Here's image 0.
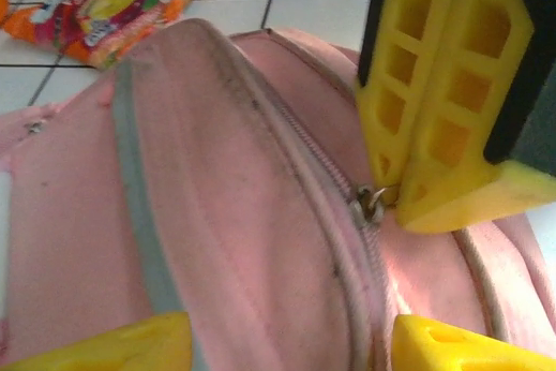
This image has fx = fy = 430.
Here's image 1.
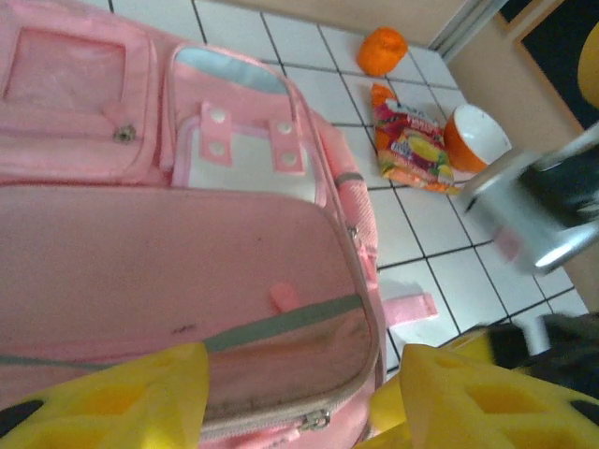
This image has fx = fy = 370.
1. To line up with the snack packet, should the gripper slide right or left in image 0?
Left.
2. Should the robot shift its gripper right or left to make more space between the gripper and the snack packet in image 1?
Left.
